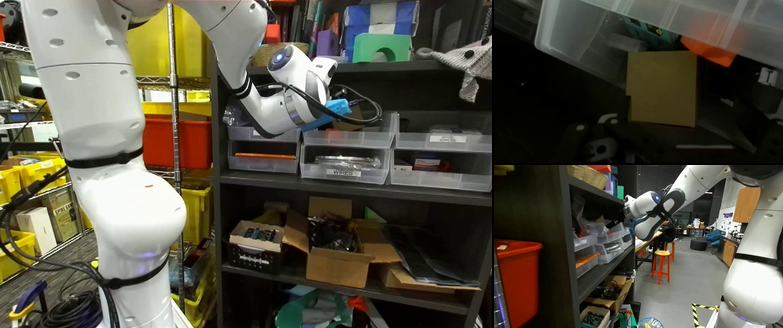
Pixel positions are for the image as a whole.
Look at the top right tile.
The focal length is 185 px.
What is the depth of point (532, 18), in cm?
39.2
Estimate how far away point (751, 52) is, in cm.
13.3
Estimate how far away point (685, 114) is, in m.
0.234
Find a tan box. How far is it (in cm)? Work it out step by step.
Position in the image: (663, 90)
Opposite edges: (660, 123), (662, 51)
Size in the image = sqrt((662 - 660)^2 + (123 - 51)^2) = 72 px
Real size ≈ 9.6 cm
Depth = focal length * real size / size in the image = 185 * 9.6 / 72 = 24.7 cm
